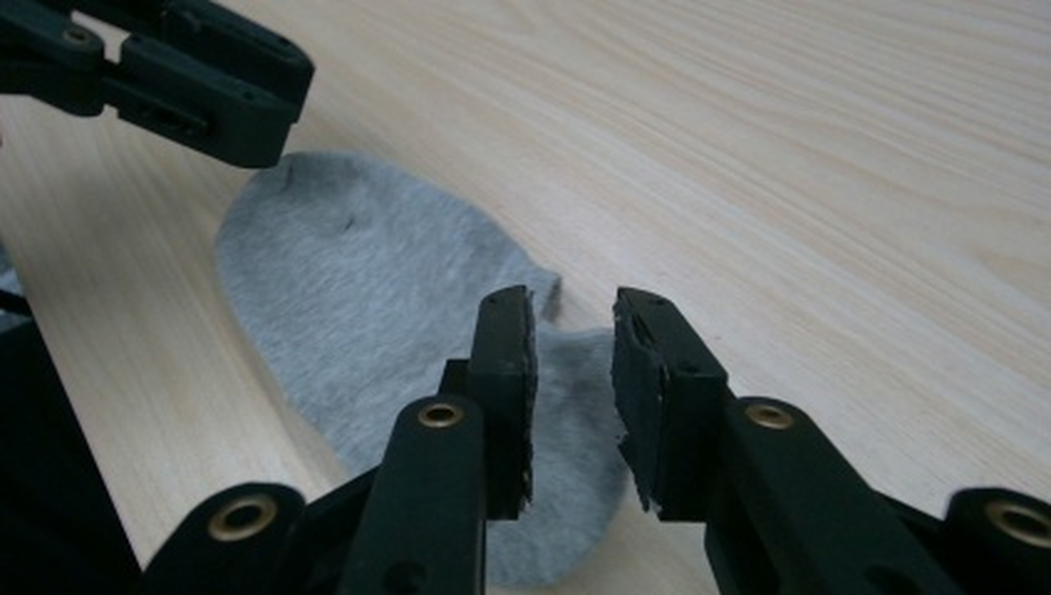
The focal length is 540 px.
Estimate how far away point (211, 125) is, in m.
0.15
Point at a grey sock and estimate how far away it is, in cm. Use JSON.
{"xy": [363, 259], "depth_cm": 18.8}
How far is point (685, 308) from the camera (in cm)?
17.0
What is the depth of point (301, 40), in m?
0.28
